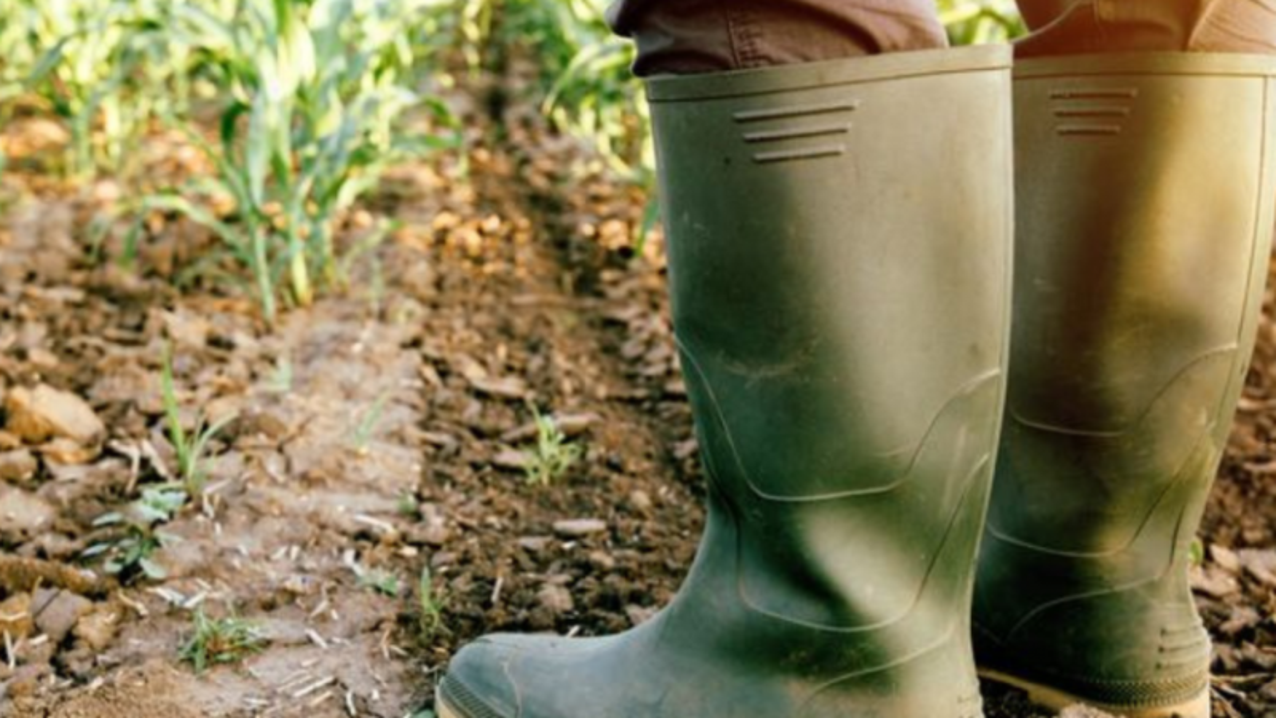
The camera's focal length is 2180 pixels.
Q1. Taking depth into account, what's the distance between the point at 970,114 and the small green sprout at pixel 187,441?
A1. 0.78 m

Q2. Need to know if the point at 970,114 is further from the camera than the small green sprout at pixel 187,441. Yes or no?
A2. no

Q3. Between the point at 879,88 and the point at 1114,579, what's closest to the camera?
A3. the point at 879,88

